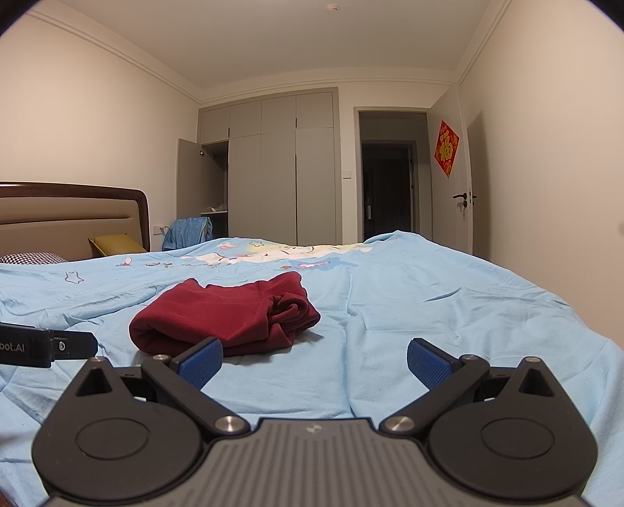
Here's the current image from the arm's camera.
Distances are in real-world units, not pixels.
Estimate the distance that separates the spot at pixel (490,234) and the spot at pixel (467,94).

My estimate is 163.6 centimetres.

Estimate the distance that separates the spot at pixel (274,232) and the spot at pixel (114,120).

My estimate is 222.9 centimetres.

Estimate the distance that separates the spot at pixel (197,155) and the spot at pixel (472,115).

My estimate is 344.2 centimetres.

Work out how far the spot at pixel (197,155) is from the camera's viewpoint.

Roughly 348.4 centimetres from the viewpoint.

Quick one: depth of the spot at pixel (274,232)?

338.6 centimetres, roughly.

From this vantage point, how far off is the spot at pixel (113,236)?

About 185.4 centimetres from the camera.

